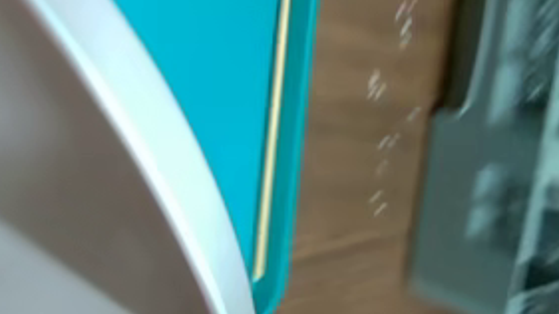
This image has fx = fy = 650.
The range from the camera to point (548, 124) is 47.4 cm.
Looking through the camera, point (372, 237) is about 54.4 cm away.
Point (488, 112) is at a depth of 50.9 cm.
